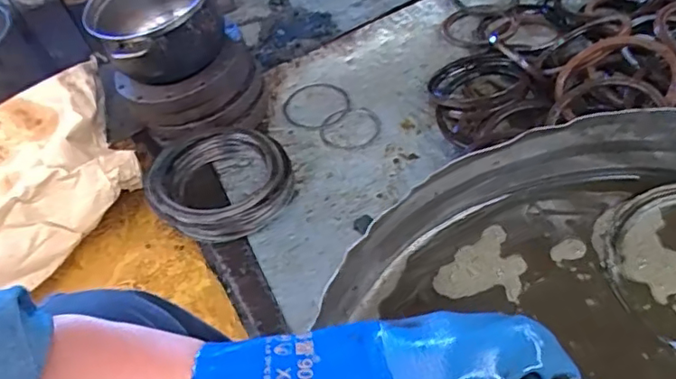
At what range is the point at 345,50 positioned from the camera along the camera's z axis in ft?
3.914

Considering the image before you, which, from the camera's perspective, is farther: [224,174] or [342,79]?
[342,79]

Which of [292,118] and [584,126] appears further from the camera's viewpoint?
[292,118]

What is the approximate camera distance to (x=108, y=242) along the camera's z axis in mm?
977

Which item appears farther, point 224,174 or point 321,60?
point 321,60

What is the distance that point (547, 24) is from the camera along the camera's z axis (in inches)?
48.18

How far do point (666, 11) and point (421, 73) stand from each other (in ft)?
1.462

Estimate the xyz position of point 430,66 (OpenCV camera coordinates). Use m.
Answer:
(0.189, -0.252, 1.173)

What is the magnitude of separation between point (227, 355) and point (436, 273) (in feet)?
0.861

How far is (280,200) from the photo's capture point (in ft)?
2.960

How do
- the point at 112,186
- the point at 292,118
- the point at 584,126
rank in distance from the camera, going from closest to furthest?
the point at 584,126 < the point at 112,186 < the point at 292,118

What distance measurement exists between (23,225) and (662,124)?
86.7cm

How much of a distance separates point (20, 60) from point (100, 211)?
1.070 ft

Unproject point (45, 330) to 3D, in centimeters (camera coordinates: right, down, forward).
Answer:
(-15.6, 7.6, 30.7)

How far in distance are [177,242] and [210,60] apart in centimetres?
31.0

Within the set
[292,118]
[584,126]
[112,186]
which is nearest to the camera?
[584,126]

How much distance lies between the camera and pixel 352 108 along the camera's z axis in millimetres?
1100

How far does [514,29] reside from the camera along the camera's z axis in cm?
121.7

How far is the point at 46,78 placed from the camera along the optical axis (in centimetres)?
100.1

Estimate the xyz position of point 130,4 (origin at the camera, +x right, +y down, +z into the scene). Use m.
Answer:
(-0.375, -0.334, 1.039)

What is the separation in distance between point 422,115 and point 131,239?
22.28 inches

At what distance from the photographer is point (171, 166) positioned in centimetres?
95.4

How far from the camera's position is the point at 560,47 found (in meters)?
1.129
